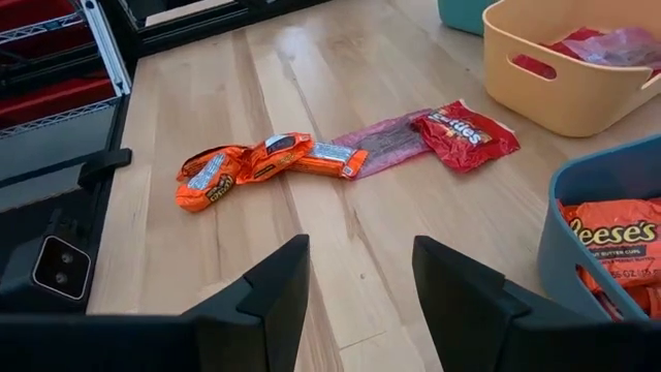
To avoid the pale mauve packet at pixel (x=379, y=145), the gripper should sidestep left.
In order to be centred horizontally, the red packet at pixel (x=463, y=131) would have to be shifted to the left.
